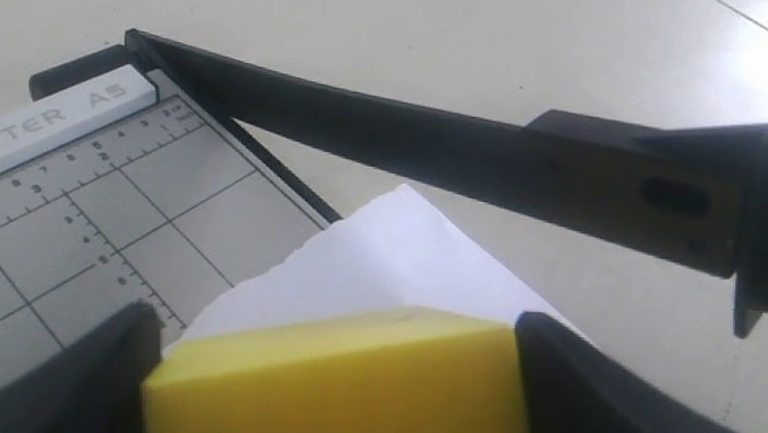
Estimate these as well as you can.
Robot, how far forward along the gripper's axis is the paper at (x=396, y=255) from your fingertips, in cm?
10.2
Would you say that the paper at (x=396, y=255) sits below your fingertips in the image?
no
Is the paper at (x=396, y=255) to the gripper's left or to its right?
right
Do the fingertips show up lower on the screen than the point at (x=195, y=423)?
no
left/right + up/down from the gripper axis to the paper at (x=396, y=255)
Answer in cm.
right: 2.2, down: 2.6
